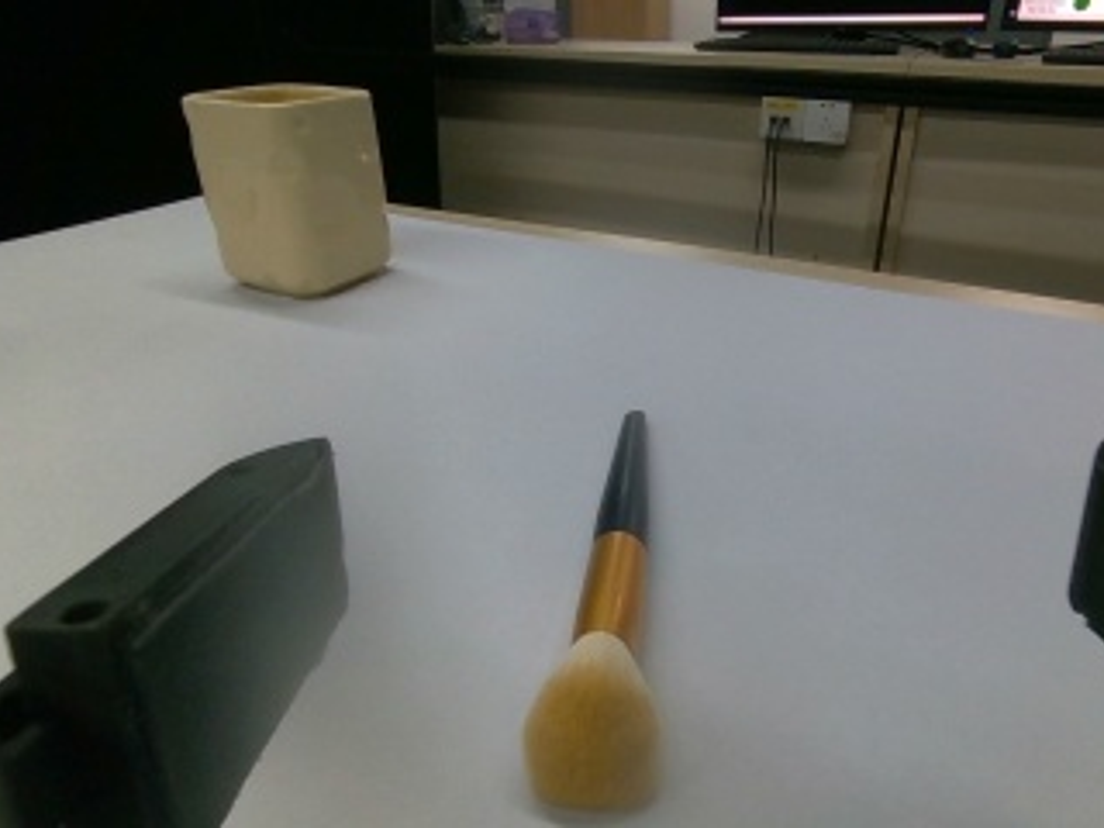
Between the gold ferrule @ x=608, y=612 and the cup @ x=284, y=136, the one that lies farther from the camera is the cup.
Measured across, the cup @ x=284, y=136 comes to 10 cm.
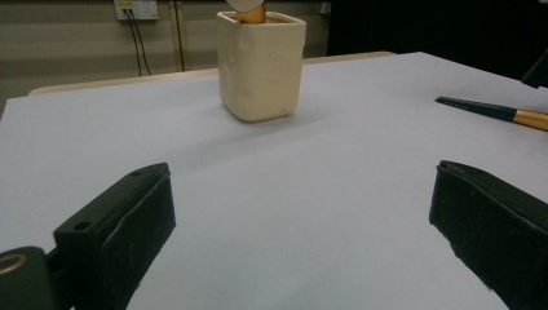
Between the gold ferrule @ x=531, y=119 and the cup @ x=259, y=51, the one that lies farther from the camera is the gold ferrule.
